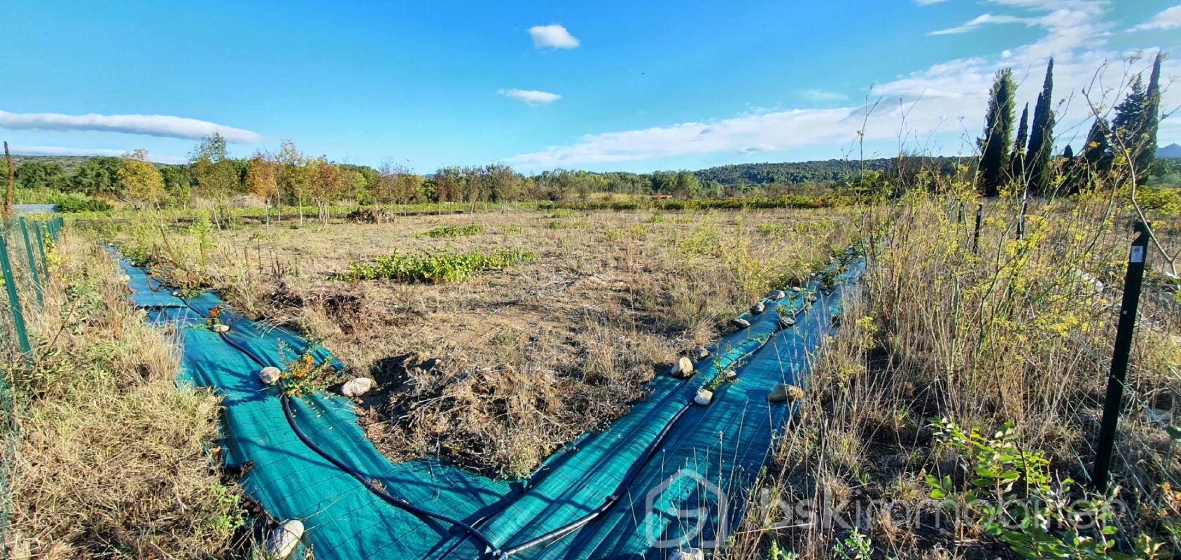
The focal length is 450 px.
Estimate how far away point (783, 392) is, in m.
3.186
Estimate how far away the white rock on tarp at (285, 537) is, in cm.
199.3
